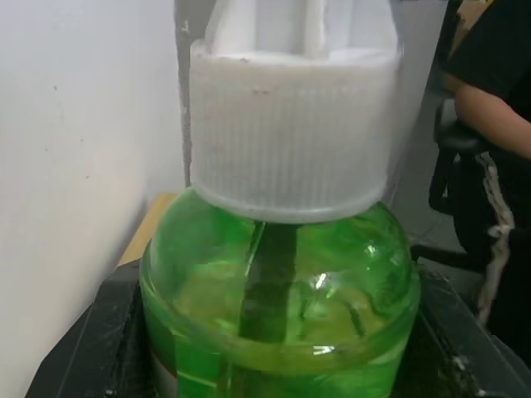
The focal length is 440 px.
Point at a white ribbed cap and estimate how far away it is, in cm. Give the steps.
Pixel: (308, 168)
Opposite edges: (190, 93), (393, 93)
Apparent span = 393 - 190 = 203 px
Real span ≈ 2.6 cm
Distance from the camera = focal length × real span / apparent span = 440 × 2.6 / 203 = 5.6 cm
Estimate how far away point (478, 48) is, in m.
0.86
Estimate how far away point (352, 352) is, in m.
0.06
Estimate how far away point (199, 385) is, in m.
0.07
